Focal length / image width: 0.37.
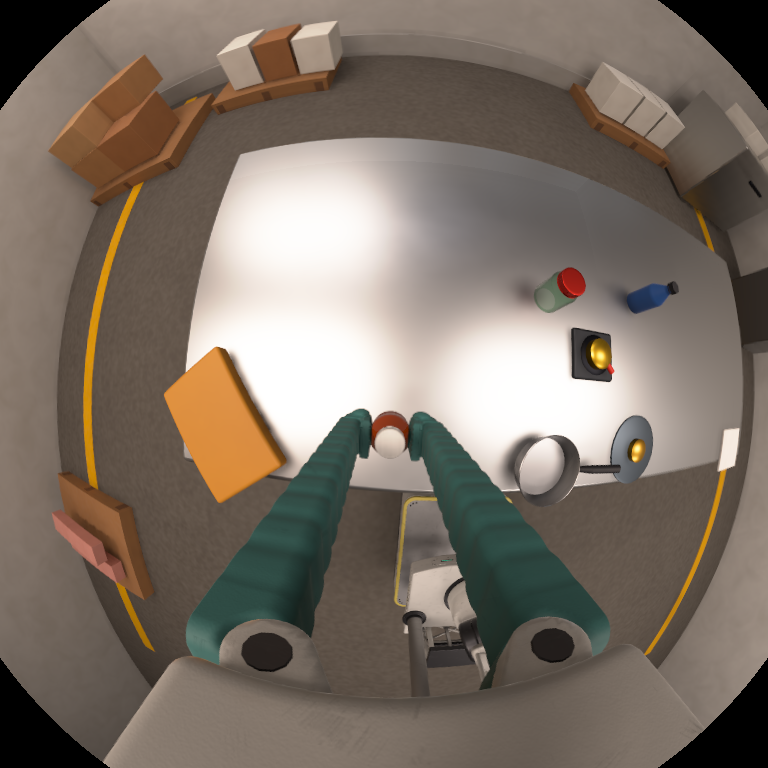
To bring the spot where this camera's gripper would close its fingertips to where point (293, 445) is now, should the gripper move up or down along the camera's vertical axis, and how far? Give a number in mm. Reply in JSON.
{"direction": "down", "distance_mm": 87}

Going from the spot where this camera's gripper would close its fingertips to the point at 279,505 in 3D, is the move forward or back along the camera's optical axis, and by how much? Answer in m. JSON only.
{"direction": "back", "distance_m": 0.203}

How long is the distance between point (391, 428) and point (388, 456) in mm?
22

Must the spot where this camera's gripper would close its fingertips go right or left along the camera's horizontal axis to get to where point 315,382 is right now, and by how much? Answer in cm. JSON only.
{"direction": "left", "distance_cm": 15.8}

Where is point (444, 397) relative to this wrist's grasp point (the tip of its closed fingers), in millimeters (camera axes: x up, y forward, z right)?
(23, 308, 125)

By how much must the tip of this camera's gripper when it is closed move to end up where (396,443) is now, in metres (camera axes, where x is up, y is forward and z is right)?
(0.007, -0.082, 0.003)

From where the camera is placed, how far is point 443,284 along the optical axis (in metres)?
0.61

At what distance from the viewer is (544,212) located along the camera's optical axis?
611 millimetres

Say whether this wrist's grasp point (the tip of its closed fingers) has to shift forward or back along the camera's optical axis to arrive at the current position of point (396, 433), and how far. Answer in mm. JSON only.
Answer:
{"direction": "back", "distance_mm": 81}

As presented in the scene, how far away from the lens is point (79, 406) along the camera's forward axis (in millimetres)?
1545

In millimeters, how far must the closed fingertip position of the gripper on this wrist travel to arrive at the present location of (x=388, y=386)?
316

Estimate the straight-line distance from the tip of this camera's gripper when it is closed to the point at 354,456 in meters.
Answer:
0.09

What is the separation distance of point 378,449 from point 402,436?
2.1 centimetres

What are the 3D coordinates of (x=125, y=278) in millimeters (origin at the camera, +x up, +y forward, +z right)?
(879, 1555, -2155)

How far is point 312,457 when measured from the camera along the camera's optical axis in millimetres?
156

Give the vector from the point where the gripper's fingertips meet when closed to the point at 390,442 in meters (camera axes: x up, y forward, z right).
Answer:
(0.007, -0.081, -0.002)

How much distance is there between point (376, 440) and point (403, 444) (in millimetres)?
21

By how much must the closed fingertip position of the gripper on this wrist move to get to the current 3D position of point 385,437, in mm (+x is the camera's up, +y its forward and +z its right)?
(11, -81, -5)

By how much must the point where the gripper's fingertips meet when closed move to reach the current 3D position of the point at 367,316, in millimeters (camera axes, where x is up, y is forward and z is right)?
(202, 319, -43)

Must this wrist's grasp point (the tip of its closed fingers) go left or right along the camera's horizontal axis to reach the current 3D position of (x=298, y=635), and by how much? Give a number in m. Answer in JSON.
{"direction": "left", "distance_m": 0.022}
